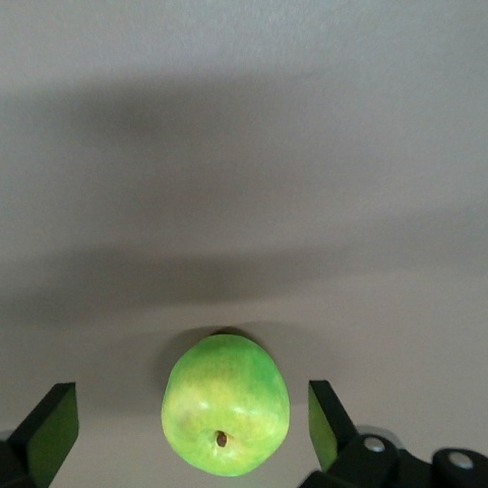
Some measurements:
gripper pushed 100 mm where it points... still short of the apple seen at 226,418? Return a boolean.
False

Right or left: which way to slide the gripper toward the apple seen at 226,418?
Right.

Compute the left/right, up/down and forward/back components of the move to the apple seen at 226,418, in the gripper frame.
Right: 15 mm, down: 45 mm and forward: 55 mm.

